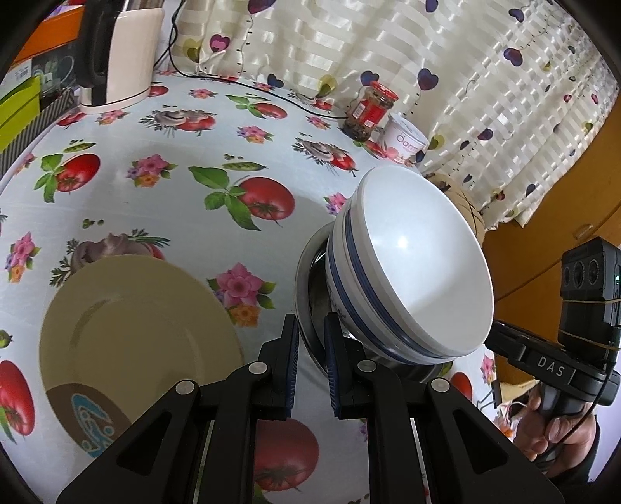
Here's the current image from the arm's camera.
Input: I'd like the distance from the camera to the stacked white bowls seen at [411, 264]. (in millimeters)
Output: 151mm.
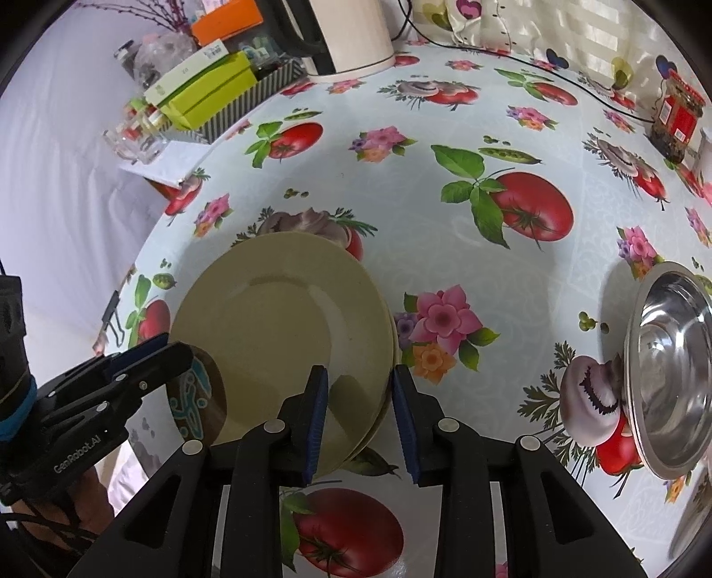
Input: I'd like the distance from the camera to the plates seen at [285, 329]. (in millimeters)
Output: 146mm.
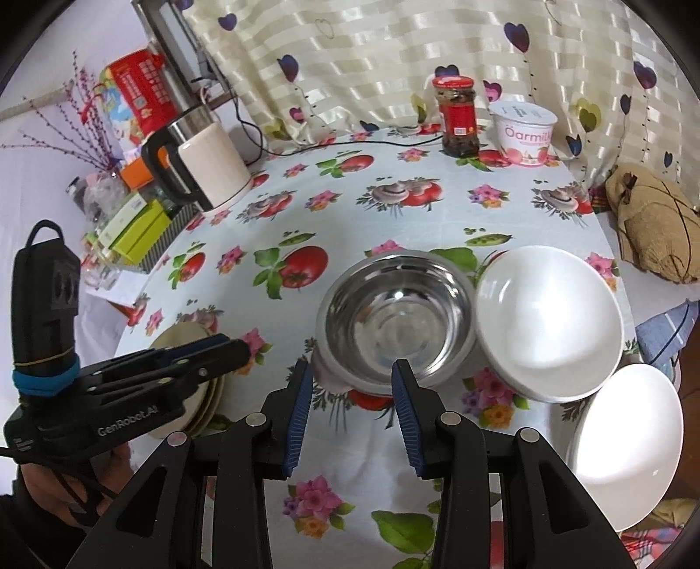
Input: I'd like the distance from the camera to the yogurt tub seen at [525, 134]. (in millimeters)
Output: 273mm.
